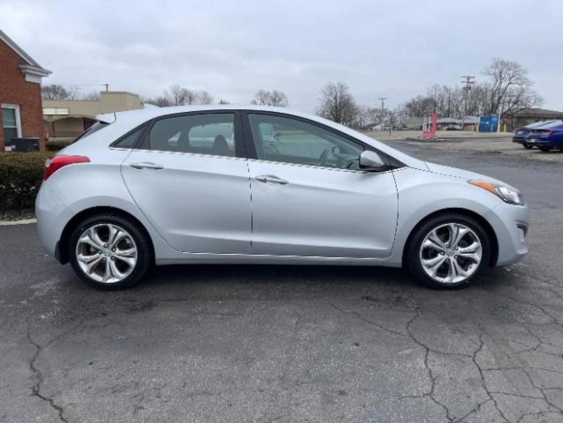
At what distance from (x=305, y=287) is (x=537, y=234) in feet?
11.9

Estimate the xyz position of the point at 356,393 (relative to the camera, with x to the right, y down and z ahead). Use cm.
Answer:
(42, 102, 255)

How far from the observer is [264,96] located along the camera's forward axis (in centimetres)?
7975

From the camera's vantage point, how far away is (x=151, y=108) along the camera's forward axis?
4277 millimetres

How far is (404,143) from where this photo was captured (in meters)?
35.2

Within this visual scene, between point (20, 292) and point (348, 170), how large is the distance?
306 centimetres

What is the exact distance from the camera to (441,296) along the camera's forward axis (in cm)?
389

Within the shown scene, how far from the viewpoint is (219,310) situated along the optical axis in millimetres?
3641

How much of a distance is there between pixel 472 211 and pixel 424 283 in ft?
2.44

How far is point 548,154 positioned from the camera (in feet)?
63.0

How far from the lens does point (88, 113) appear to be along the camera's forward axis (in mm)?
59969

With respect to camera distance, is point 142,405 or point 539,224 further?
point 539,224

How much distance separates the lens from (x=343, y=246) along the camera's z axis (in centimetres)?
389

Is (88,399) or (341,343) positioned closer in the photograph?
(88,399)

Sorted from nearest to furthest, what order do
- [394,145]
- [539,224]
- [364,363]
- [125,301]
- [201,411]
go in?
1. [201,411]
2. [364,363]
3. [125,301]
4. [539,224]
5. [394,145]

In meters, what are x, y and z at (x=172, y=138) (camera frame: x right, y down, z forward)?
(-0.96, -0.64, 3.97)

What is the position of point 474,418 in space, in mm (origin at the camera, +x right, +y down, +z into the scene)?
(994, 1068, 2344)

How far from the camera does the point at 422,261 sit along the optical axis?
3945mm

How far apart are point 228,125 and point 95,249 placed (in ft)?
5.17

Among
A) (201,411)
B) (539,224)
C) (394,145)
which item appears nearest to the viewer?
(201,411)

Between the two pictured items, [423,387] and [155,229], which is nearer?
[423,387]

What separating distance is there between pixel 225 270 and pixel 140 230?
3.26 feet

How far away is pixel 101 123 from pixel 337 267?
2633 millimetres
